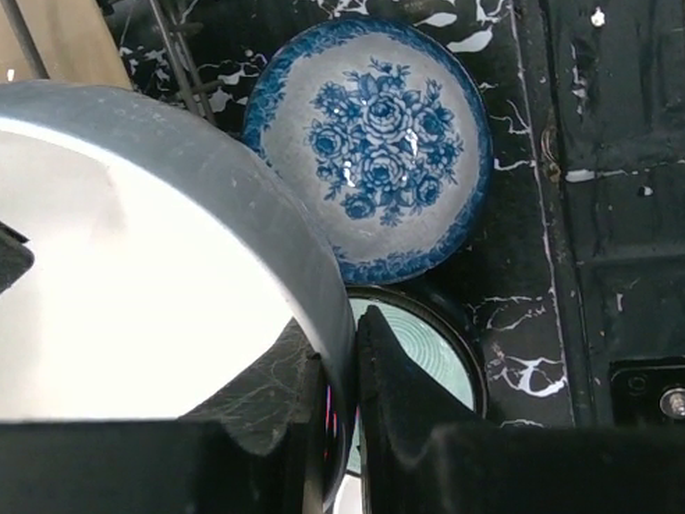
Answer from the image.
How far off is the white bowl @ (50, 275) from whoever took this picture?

About 153 mm

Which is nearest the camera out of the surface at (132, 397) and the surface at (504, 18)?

The surface at (132, 397)

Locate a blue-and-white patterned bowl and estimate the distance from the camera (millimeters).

(371, 163), 313 mm

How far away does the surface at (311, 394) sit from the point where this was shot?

About 87 mm

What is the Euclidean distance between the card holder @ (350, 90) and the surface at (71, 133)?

I can't see the card holder here.

